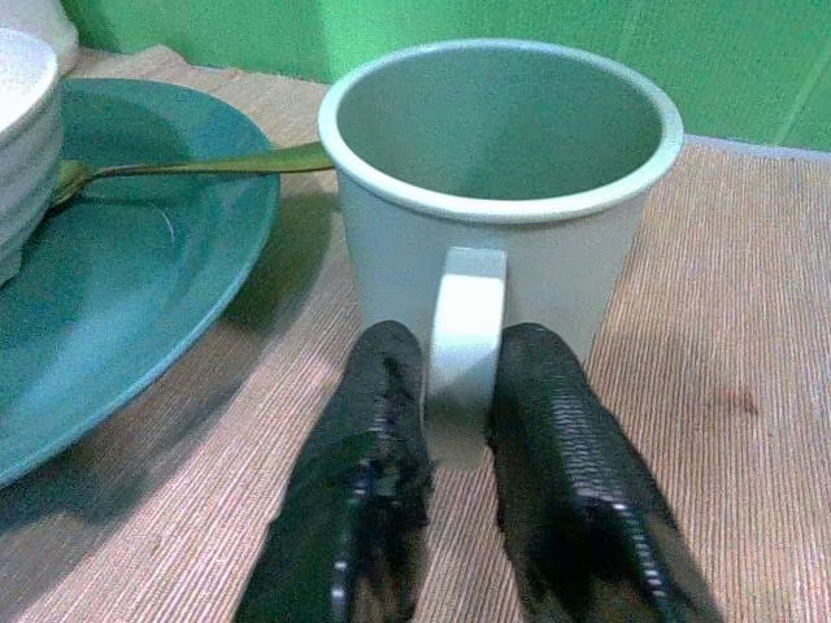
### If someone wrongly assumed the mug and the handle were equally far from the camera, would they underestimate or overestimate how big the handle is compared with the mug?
overestimate

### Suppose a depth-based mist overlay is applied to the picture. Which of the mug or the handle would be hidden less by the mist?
the handle

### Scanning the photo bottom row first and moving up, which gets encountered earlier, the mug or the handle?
the handle

